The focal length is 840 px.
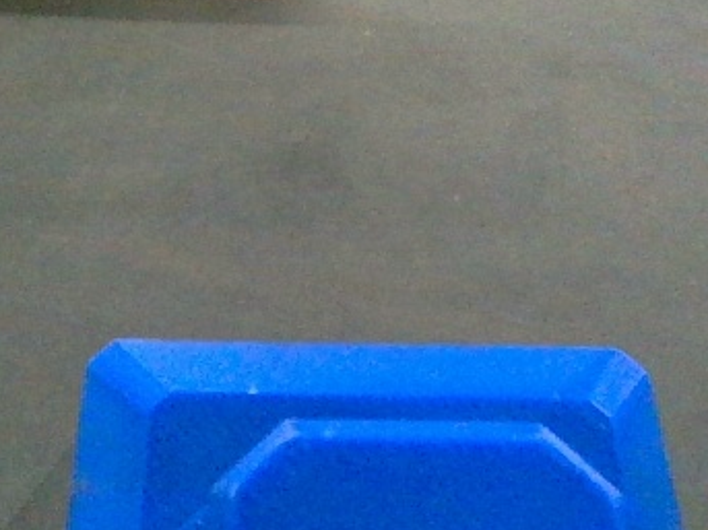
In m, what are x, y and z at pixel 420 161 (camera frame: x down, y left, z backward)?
(-0.091, -0.056, -0.743)

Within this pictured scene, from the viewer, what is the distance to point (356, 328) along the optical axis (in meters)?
0.53

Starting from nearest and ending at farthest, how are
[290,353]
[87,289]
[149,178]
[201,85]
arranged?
[290,353] < [87,289] < [149,178] < [201,85]

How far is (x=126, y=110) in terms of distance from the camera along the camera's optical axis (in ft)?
2.58

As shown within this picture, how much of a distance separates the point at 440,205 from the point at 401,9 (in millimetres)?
536

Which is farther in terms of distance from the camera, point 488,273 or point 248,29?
point 248,29

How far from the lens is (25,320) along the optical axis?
0.51 m

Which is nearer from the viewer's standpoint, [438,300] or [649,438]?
[649,438]

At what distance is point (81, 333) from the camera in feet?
1.65

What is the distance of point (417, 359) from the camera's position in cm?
7.3

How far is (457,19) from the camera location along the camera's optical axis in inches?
43.51

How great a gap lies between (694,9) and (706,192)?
0.59 m

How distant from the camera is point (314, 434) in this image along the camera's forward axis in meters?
0.06

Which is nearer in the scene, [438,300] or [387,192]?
[438,300]

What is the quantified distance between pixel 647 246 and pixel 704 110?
0.32 meters

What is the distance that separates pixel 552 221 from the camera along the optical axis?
0.67 m

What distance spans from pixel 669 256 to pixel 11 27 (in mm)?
771

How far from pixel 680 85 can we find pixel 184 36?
0.57 meters

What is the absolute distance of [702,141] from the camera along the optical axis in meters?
0.84

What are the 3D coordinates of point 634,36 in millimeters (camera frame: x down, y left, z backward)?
(-294, -355, -1096)

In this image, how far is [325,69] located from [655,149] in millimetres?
347

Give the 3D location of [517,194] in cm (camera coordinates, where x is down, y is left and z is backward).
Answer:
(-5.8, -13.2, -70.4)

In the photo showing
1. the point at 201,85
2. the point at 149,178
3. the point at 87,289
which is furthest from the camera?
the point at 201,85
